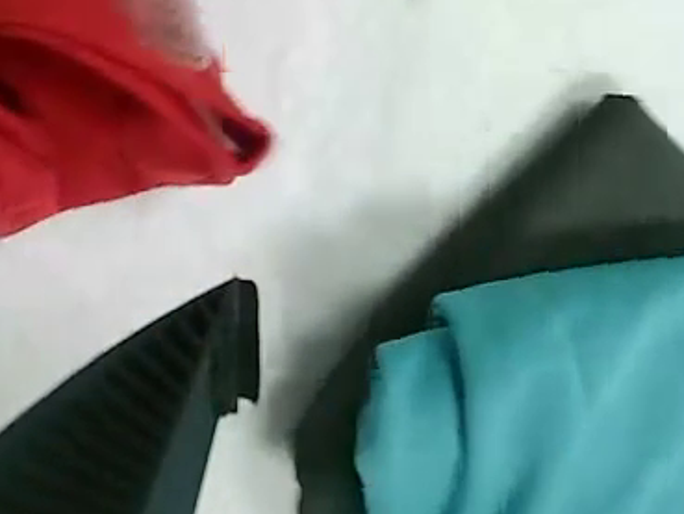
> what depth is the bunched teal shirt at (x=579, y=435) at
Close to 21.1cm.
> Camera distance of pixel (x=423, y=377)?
Around 20.5cm.
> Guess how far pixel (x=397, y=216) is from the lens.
The camera is 23.9cm from pixel (x=397, y=216).
